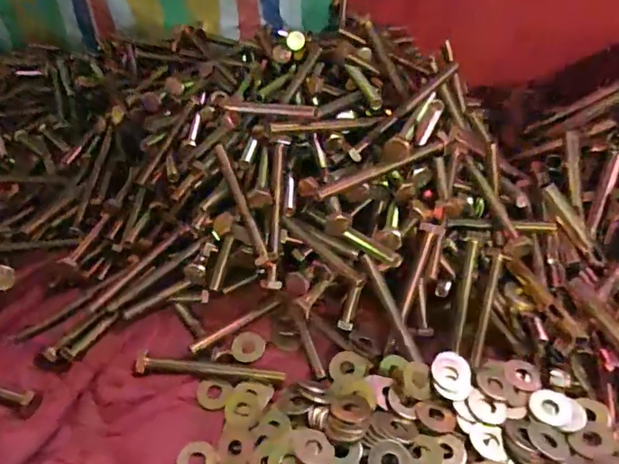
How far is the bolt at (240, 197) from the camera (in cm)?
37.7
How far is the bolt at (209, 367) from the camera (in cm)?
34.7
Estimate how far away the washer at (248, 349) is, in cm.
36.1
